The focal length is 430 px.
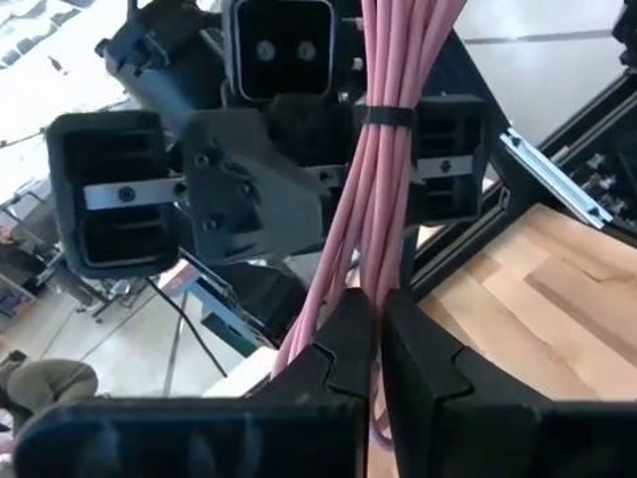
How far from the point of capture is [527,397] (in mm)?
56

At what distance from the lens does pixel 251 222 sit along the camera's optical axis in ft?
0.551

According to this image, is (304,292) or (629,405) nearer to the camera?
(629,405)

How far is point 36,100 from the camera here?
14.749ft

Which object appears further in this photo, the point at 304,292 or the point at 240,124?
the point at 304,292

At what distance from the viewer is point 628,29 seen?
20.42 inches

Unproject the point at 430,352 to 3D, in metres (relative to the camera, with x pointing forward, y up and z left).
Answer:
(0.072, -0.019, -0.019)

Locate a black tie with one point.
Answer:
(386, 116)

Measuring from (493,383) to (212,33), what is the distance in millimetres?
255

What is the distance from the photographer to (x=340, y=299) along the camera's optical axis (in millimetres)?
99

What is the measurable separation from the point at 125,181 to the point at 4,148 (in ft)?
17.965

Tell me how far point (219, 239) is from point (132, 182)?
4.2 centimetres

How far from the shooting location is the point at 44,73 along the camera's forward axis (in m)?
4.440

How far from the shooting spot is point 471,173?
0.696ft

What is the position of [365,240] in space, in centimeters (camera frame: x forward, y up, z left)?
(10.3, -0.1, -1.1)

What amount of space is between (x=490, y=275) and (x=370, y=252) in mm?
467

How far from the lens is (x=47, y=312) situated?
5.399 meters

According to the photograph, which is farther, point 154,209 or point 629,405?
point 154,209
